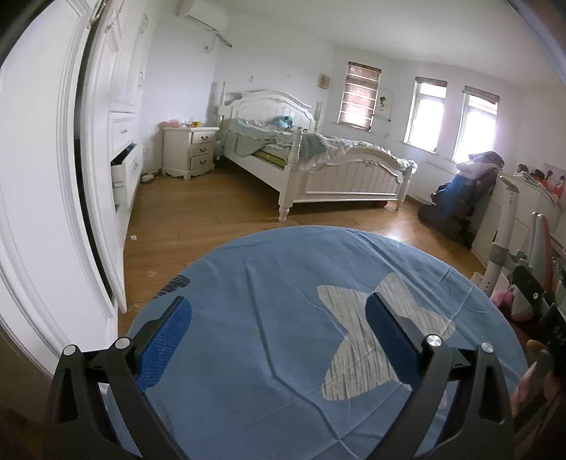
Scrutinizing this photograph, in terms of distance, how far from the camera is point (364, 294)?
26.5cm

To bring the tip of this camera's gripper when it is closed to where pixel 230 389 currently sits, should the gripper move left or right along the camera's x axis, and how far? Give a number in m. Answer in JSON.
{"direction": "left", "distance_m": 0.038}

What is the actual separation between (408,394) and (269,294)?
0.187 metres

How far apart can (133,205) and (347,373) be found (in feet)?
6.484

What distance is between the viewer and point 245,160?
2.186 metres

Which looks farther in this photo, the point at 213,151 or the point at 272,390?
the point at 213,151

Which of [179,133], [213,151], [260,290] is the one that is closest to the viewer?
[260,290]

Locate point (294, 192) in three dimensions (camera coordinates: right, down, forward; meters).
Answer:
(0.122, -0.334, 1.653)

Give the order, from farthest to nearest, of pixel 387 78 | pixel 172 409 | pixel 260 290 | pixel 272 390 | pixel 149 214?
1. pixel 387 78
2. pixel 149 214
3. pixel 260 290
4. pixel 272 390
5. pixel 172 409

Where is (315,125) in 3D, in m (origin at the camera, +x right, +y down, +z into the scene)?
(0.684, -2.046, 3.666)

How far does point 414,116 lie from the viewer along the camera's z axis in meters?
2.968

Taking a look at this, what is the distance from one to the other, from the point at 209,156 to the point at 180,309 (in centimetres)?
274.5

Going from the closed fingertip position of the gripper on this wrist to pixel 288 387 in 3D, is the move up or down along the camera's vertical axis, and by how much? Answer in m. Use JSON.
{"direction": "down", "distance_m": 0.090}

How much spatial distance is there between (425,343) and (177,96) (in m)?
2.969

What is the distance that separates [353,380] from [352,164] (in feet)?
6.288

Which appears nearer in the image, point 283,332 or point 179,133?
point 283,332

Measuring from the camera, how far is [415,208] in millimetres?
2899

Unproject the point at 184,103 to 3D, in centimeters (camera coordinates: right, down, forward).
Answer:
(-120.8, -169.3, 222.6)

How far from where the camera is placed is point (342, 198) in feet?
6.585

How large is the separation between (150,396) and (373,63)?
488.6cm

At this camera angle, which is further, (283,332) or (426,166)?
(426,166)

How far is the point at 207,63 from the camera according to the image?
2.212 meters

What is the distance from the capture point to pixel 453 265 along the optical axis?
62.21 inches

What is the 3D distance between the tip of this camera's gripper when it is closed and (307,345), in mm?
95

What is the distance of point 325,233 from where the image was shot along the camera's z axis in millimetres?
377

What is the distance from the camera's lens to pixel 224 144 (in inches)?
105.70

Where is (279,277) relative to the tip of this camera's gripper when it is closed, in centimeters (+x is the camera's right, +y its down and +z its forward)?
(0.1, 1.6, 13.7)
